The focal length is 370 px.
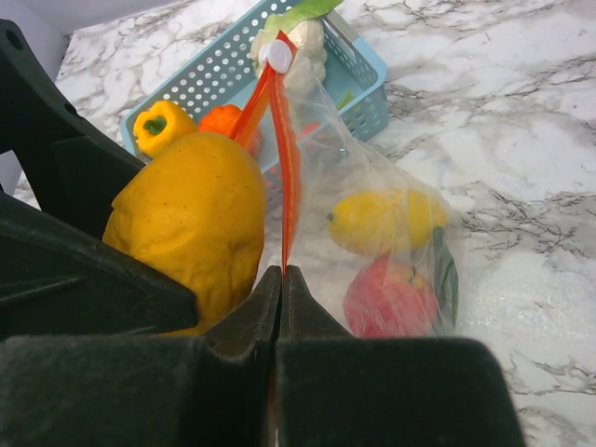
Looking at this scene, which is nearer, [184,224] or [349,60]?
[184,224]

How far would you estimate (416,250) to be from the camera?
33.0 cm

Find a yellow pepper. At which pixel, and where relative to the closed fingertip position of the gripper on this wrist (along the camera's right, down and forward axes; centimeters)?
[160,126], offset (-17.0, -14.4, 30.8)

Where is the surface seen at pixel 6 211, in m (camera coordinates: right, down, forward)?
(-0.077, -0.004, 0.094)

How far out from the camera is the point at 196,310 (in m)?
0.117

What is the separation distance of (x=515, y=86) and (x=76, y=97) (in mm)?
734

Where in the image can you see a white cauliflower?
(303,51)

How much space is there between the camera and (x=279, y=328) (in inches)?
3.42

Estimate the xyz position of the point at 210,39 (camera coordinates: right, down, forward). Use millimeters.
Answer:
(-145, -301, 587)

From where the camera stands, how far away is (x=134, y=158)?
0.543 ft

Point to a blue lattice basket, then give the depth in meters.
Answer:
[214, 74], 0.486 meters

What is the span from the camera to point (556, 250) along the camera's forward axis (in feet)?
1.063

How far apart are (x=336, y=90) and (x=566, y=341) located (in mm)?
356

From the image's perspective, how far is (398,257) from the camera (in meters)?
0.321

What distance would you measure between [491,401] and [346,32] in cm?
40.9

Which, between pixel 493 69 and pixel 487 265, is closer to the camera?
pixel 487 265

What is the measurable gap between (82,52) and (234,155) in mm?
803

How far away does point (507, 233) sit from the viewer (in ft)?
1.127

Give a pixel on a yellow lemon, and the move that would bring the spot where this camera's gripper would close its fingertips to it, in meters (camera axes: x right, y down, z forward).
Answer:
(377, 222), offset (0.072, -0.023, 0.163)

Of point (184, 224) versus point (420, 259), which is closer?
point (184, 224)

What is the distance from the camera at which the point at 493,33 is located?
0.404 m

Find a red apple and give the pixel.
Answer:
(391, 298)
